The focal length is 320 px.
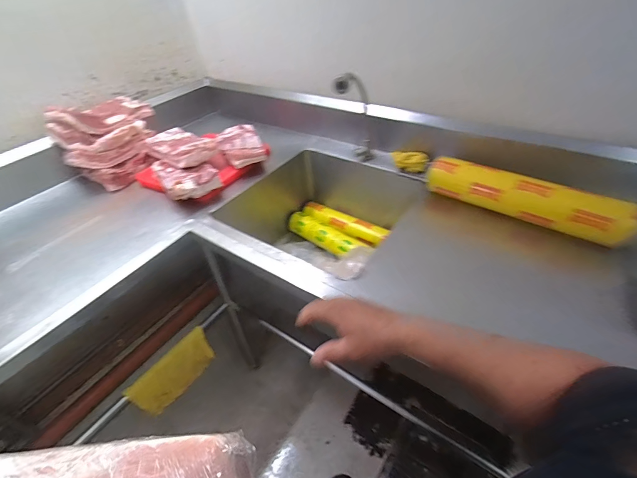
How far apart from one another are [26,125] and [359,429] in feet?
5.399

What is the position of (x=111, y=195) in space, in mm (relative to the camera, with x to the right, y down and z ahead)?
(-719, -151, 1116)

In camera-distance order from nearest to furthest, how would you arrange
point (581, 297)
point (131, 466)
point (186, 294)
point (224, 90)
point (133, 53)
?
point (131, 466) → point (581, 297) → point (133, 53) → point (224, 90) → point (186, 294)

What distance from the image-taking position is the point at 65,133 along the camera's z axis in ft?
3.445

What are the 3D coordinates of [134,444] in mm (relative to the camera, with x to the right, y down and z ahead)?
(-138, 154, 241)

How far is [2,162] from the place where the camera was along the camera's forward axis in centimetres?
103.8

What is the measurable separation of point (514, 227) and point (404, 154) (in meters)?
0.389

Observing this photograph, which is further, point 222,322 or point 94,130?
point 222,322

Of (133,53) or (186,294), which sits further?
(186,294)

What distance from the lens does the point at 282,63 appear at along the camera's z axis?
1298 mm

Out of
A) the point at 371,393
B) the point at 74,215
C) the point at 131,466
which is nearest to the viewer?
the point at 131,466

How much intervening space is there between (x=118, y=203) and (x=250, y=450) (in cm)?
110.2

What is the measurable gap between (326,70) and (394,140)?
14.91 inches

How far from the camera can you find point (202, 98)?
1524 mm

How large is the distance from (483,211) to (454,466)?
965mm

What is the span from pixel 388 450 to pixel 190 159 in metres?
1.268

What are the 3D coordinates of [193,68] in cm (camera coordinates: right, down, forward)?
(-55.2, -75.3, 142.3)

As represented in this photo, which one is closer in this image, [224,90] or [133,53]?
[133,53]

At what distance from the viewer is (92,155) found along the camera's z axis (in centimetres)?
107.6

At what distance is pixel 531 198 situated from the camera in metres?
0.806

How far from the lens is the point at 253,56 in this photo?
133.3 cm

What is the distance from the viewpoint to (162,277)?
1.690 metres

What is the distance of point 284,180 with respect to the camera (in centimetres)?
130.2
